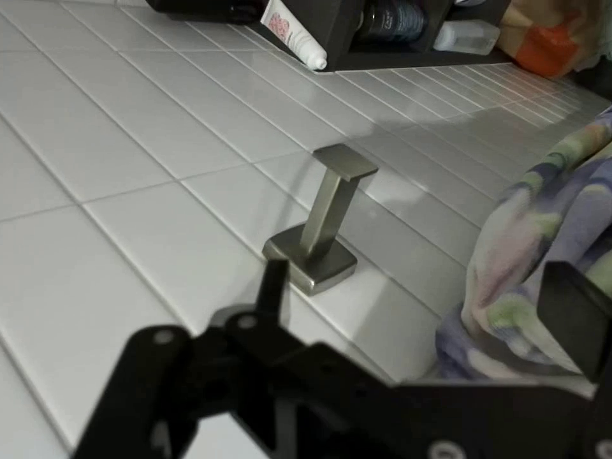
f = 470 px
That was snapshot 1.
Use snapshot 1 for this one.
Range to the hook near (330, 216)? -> 0.298 metres
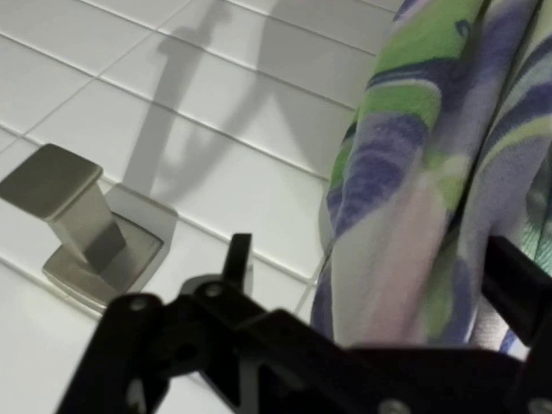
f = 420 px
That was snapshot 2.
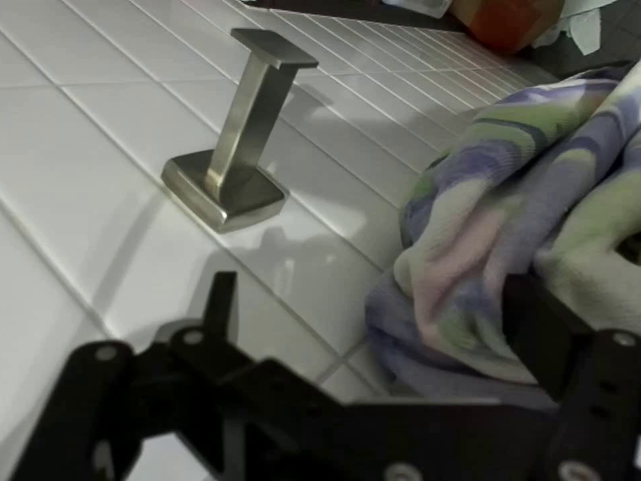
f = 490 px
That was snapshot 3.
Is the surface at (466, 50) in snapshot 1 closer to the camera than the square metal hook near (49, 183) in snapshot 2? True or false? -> false
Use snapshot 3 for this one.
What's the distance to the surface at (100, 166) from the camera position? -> 0.244 metres
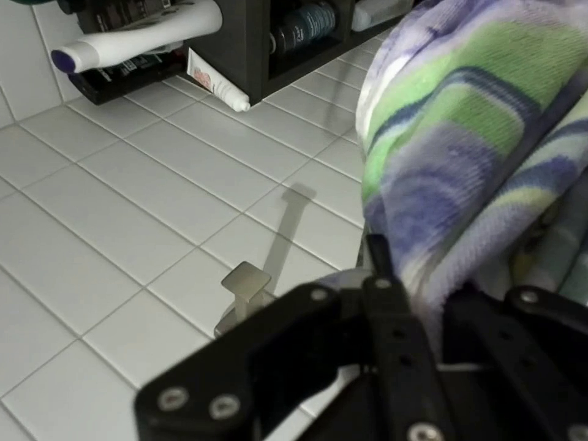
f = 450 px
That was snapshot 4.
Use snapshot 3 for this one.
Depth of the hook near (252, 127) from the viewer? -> 0.236 metres
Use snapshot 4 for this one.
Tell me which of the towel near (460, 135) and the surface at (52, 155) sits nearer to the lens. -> the towel near (460, 135)
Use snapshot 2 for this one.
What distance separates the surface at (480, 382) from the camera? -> 0.084 metres
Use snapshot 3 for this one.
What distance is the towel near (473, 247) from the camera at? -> 0.186 metres
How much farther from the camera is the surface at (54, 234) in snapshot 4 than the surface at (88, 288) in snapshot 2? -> 0.285 metres
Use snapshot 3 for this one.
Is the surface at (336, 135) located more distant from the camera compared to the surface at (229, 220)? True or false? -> true
